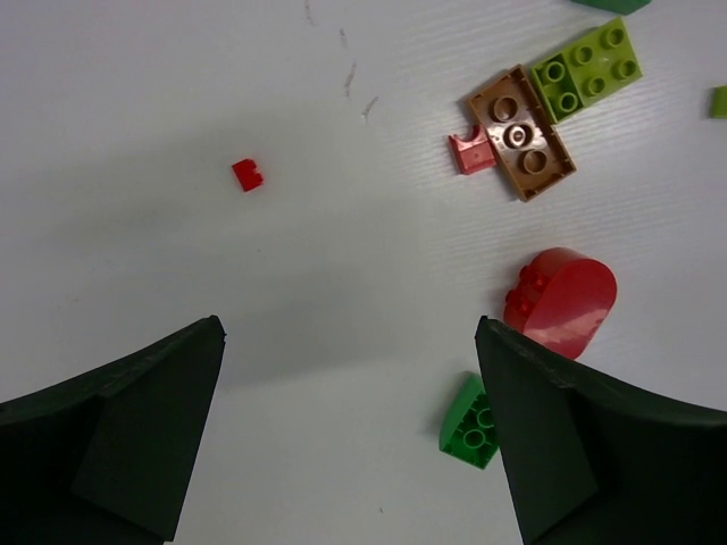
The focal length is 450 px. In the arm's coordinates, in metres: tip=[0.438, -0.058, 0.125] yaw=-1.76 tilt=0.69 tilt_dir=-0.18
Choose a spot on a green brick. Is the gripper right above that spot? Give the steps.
Green brick: at (468, 437)
Spot straight below the gripper: (357, 269)
Gap right in the image ≈ 0.066 m
Gap up in the image ≈ -0.102 m
Image right, in the arm's axes = (cos(yaw), sin(yaw)) = (cos(-1.76), sin(-1.76)) = (-0.188, -0.982)
Image up, in the arm's axes = (-sin(yaw), cos(yaw)) = (0.982, -0.188)
Move = gap right × image right + gap up × image up = 0.066 × (-0.188, -0.982) + (-0.102) × (0.982, -0.188) = (-0.113, -0.046) m
New position = tip + move = (0.438, -0.058) + (-0.113, -0.046) = (0.325, -0.104) m
Distance to move = √((-0.113)² + (-0.046)²) = 0.122 m
Lined up (within 0.02 m)? 0.122 ≥ 0.02, so no
